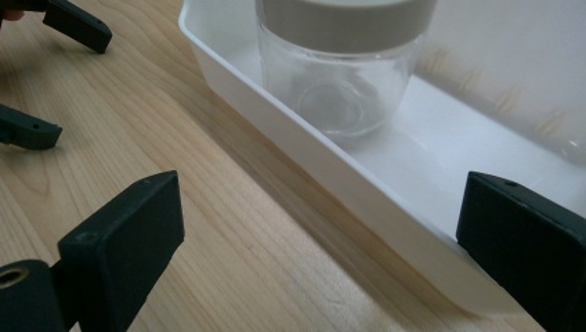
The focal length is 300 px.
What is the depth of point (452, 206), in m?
0.157
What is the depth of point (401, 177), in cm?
16.7
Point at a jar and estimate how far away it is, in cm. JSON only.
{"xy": [339, 44], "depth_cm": 11.2}
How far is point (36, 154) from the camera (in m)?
0.183
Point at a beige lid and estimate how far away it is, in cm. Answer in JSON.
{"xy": [328, 25], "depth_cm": 10.8}
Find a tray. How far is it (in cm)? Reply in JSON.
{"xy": [393, 174], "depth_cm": 16.9}
